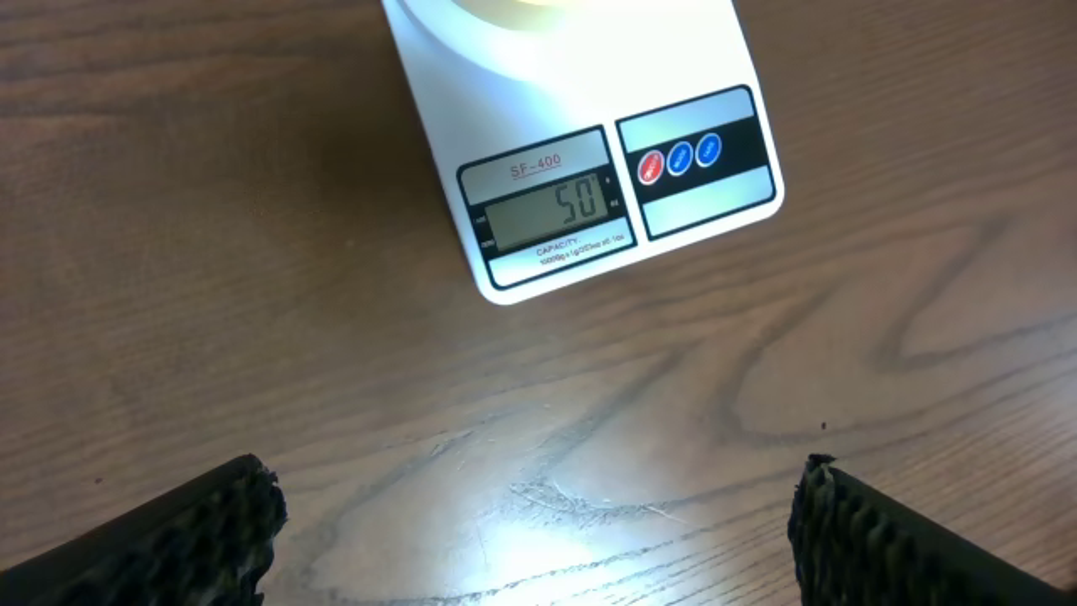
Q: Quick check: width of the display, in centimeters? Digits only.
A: 2.0
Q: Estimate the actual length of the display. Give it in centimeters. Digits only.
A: 5.0
